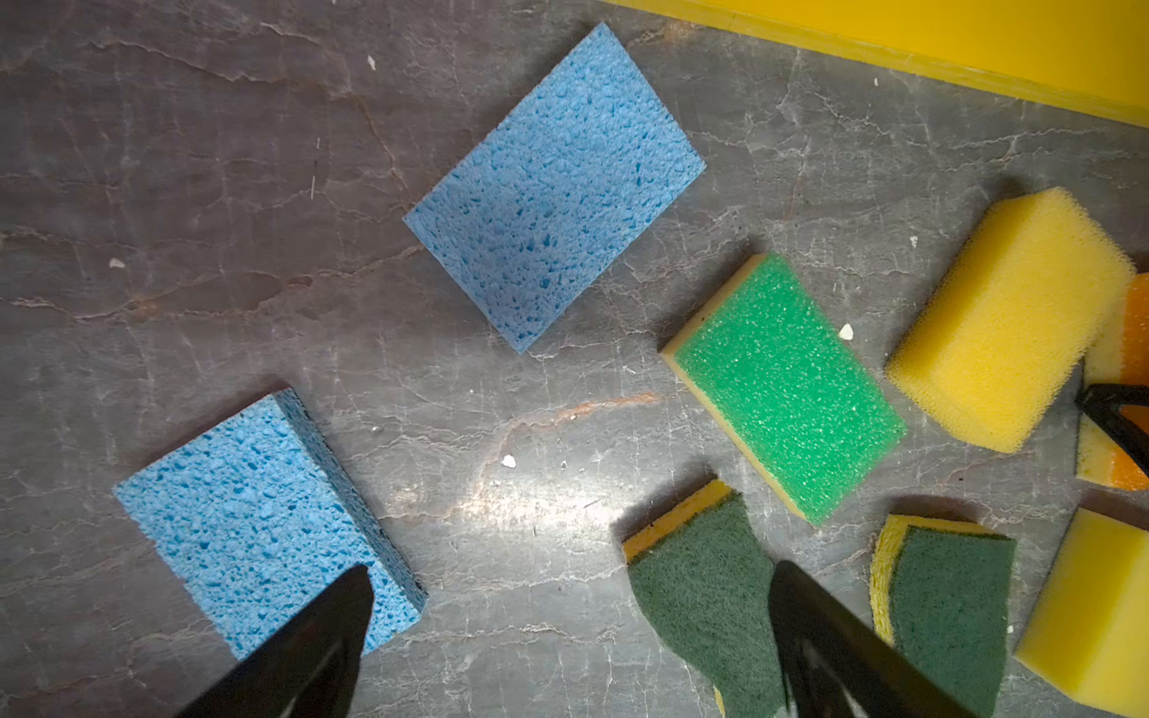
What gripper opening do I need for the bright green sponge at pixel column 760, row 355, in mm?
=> 69 millimeters
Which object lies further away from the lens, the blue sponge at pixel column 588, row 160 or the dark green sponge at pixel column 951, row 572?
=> the dark green sponge
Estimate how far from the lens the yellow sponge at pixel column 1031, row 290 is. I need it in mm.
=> 201 millimeters
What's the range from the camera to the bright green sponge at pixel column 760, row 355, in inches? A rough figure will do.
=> 8 inches
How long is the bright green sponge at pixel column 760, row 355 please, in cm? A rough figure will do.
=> 12 centimeters
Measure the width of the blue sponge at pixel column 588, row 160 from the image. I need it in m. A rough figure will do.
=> 0.07 meters
